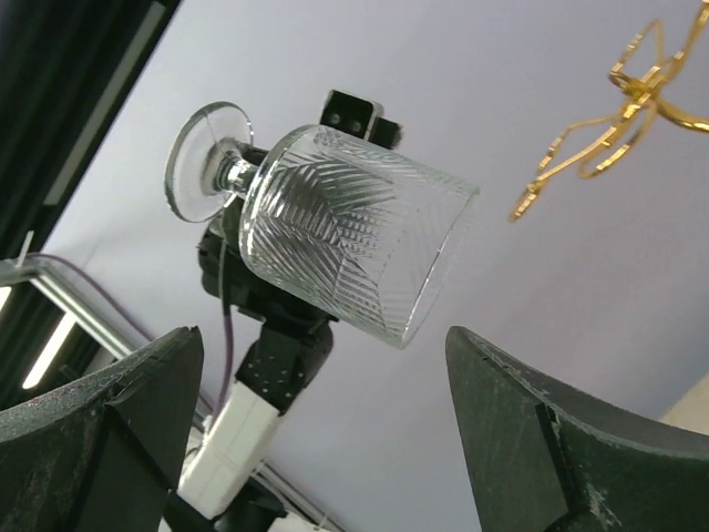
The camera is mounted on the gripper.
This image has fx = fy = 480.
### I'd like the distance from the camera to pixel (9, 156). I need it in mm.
1977

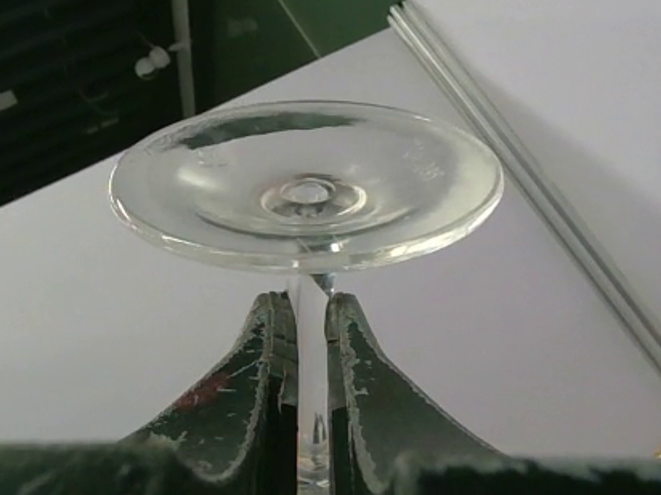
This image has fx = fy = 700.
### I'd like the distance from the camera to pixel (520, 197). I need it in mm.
926

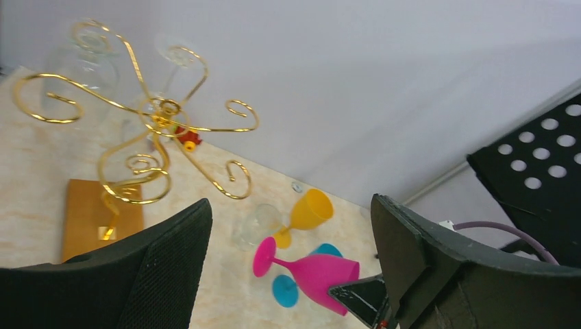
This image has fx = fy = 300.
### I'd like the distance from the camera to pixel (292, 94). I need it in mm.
743

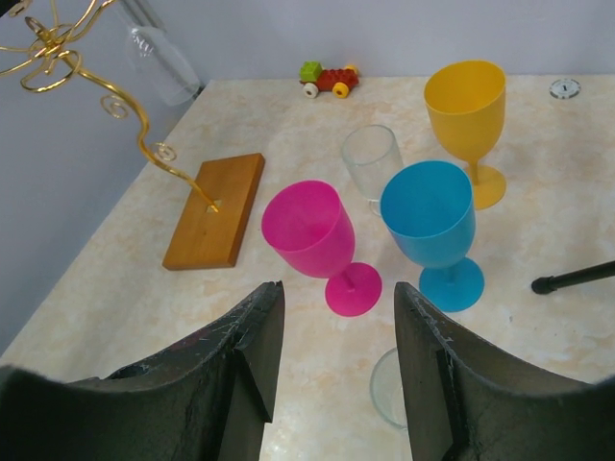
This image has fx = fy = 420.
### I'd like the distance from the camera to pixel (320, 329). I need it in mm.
509

